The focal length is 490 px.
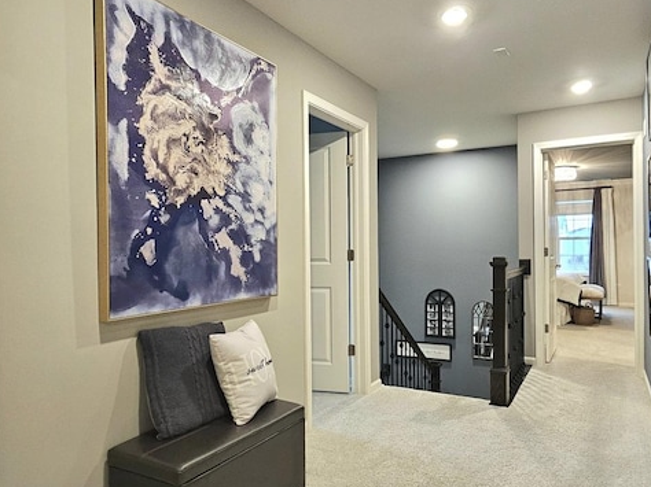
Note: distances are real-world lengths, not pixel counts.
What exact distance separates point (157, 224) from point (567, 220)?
951 cm

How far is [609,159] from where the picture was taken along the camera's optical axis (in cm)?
628

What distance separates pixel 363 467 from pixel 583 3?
2700 millimetres

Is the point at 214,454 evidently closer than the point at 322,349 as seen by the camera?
Yes

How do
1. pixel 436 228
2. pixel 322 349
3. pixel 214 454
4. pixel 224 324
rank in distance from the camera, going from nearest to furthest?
pixel 214 454 → pixel 224 324 → pixel 322 349 → pixel 436 228

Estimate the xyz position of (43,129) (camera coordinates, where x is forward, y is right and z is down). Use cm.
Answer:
(169, -94, -38)

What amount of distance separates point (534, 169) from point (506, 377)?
83.0 inches

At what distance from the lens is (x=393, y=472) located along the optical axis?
242 cm

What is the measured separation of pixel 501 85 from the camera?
150 inches

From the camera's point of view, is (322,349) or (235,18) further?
(322,349)

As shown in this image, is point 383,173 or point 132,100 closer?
point 132,100

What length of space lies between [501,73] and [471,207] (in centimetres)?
303

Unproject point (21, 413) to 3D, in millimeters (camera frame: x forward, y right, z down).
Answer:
(1603, -964, 544)

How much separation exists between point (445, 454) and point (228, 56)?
7.75 ft

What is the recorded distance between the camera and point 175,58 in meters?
2.10

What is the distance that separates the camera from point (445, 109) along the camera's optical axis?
14.8 feet

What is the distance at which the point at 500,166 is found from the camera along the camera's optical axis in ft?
20.2

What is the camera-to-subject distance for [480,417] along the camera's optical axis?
3.18 m

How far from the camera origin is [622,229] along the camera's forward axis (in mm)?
8966

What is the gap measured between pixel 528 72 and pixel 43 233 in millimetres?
3266

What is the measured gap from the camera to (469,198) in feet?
21.0

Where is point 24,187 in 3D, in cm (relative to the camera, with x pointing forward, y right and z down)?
(163, -96, -18)

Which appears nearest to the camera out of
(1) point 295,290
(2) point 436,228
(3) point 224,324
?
(3) point 224,324
